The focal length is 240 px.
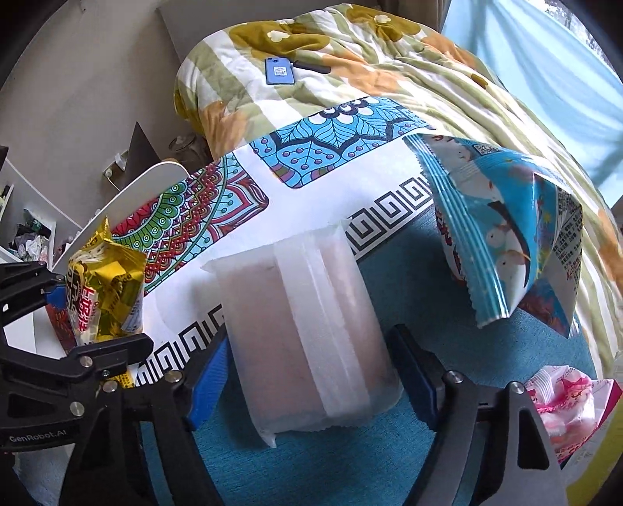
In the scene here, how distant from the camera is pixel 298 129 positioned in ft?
0.54

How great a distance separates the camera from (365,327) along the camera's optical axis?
84 millimetres

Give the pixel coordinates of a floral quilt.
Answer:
[389, 78]

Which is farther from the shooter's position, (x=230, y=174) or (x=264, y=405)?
(x=230, y=174)

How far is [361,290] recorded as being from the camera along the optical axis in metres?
0.09

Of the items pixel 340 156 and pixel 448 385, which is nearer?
pixel 448 385

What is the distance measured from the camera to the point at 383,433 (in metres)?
0.09

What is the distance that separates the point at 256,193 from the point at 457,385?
14.6 centimetres

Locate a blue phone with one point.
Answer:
[278, 71]

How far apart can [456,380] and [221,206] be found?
0.511 ft

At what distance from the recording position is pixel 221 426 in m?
0.09

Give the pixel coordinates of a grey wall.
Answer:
(78, 78)

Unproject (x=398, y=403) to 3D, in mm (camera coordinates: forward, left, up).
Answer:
(95, -42, -66)

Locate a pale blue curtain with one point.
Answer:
(545, 78)

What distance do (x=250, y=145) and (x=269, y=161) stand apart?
2.5 centimetres

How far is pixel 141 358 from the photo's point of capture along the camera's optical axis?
9.9 cm

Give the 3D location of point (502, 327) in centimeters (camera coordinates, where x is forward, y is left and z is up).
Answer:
(10.2, -11.1, -3.6)

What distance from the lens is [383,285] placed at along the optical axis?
0.12 metres

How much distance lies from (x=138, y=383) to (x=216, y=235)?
10.7 cm

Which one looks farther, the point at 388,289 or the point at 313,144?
the point at 313,144

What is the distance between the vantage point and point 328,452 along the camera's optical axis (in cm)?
8.8
